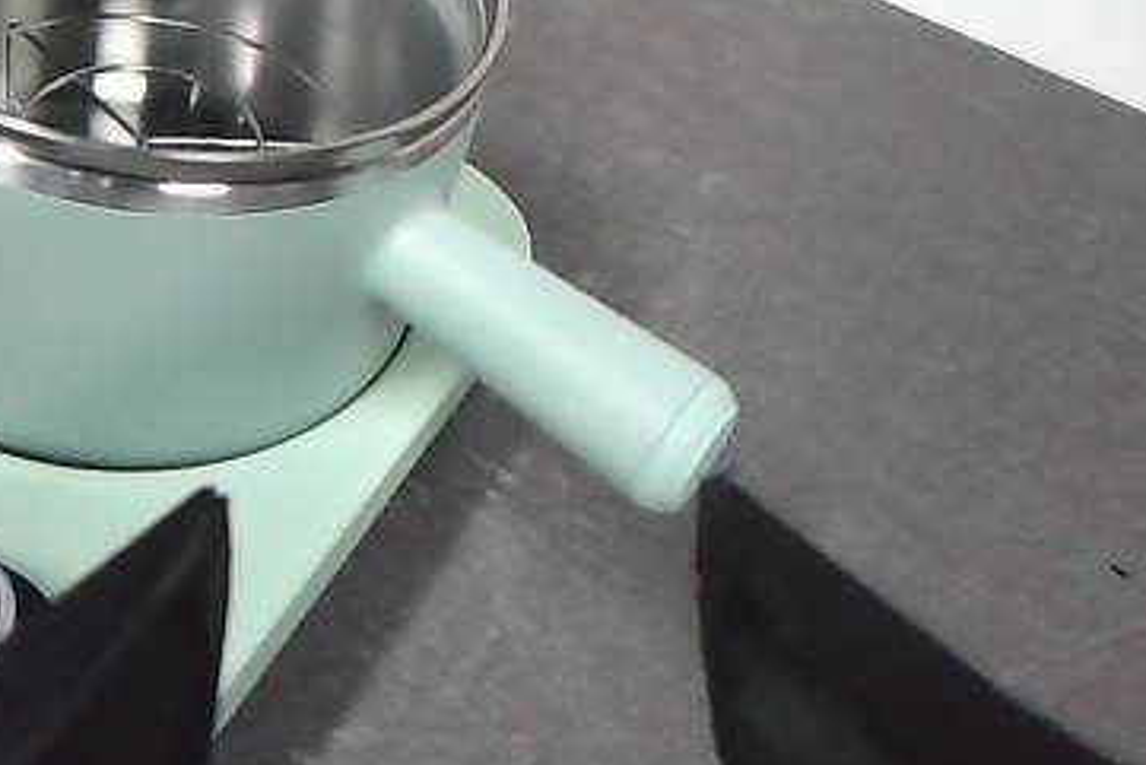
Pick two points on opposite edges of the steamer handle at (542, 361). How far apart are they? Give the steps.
True span ≈ 2.9 cm
Endpoints: (511, 402), (593, 297)
Apparent span = √((593 - 511)² + (402 - 297)²) = 133 px
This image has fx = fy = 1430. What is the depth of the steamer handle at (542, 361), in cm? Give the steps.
Distance from the camera = focal length · true span / apparent span = 1430 · 2.9 / 133 = 31.2 cm
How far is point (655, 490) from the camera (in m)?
0.289
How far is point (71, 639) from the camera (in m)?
0.093
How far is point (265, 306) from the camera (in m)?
0.303
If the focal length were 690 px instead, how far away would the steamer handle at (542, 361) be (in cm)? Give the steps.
Distance from the camera = focal length · true span / apparent span = 690 · 2.9 / 133 = 15.0 cm
